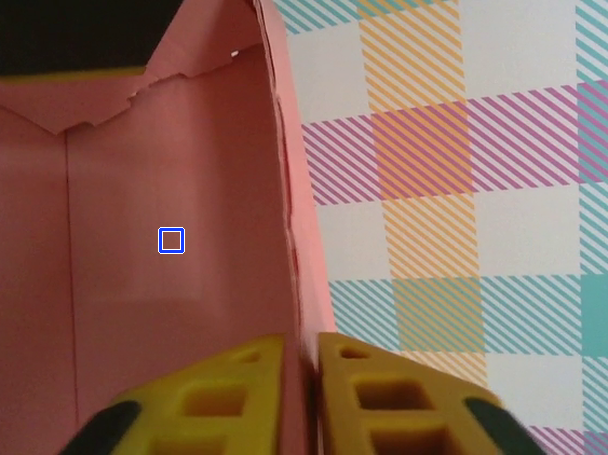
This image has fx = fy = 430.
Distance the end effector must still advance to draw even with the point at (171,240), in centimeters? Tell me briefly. Still 6.1 centimetres.
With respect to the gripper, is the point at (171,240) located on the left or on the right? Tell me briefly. left
